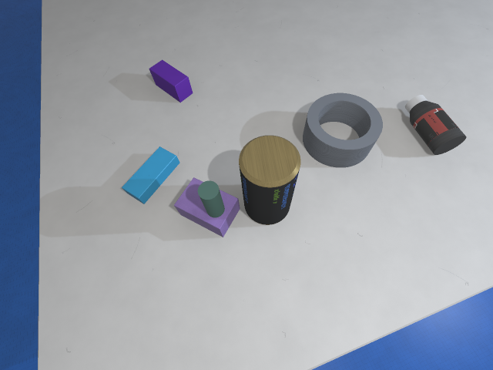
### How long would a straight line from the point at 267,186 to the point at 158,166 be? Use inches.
8.1

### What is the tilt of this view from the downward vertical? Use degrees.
28

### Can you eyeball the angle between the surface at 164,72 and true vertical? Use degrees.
89

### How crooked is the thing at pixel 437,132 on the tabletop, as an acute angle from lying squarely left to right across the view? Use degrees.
74

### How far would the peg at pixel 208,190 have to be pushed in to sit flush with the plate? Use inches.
2.2

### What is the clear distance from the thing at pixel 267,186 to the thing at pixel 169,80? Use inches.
8.8

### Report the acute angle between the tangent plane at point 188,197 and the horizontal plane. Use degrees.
0

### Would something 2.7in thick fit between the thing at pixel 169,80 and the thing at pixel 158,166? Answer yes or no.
Yes

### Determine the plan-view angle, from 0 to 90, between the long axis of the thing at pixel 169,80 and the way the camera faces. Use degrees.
43

